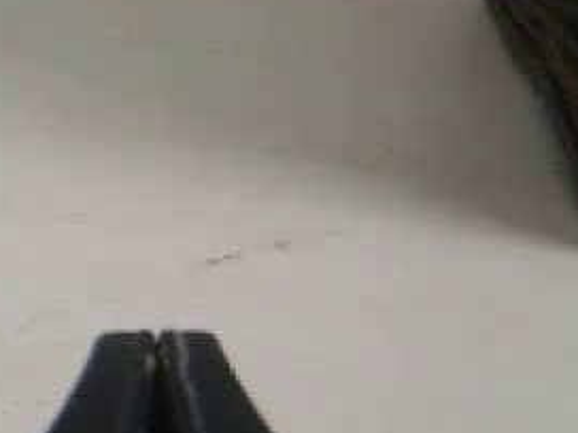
range to the spot at pixel [389, 374]	357 millimetres.
which nearer the spot at pixel [440, 32] or the spot at pixel [215, 206]	The spot at pixel [215, 206].
distant one of the spot at pixel [39, 175], the spot at pixel [304, 13]	The spot at pixel [304, 13].
foreground pick, the spot at pixel [426, 268] vs the spot at pixel [430, 141]	The spot at pixel [426, 268].
line length the spot at pixel [215, 206] to the spot at pixel [304, 13]	168 millimetres.
